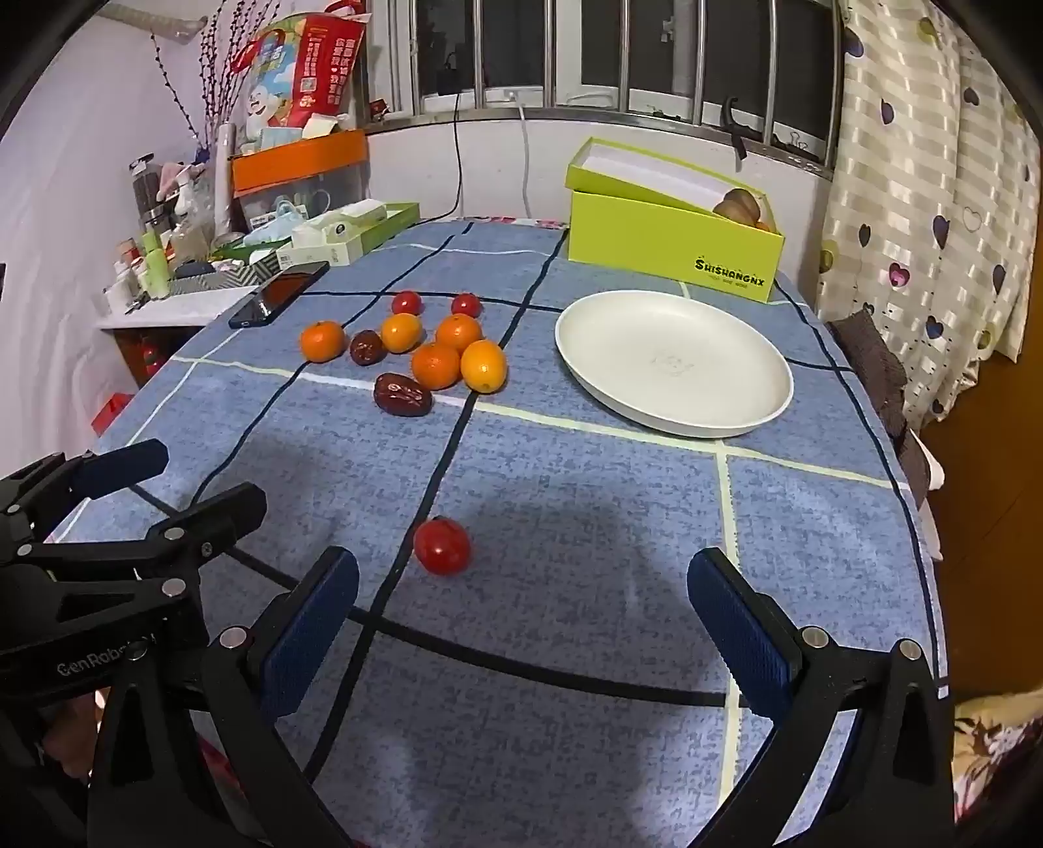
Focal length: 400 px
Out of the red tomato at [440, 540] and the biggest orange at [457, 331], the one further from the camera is the biggest orange.
